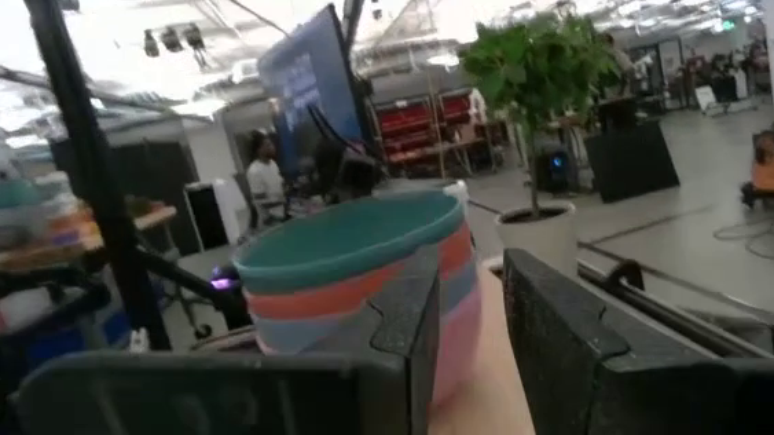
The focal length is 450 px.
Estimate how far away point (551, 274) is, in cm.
9.0
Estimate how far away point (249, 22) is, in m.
4.704
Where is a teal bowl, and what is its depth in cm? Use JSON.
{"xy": [290, 253], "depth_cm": 32.7}
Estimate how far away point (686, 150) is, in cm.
515.9
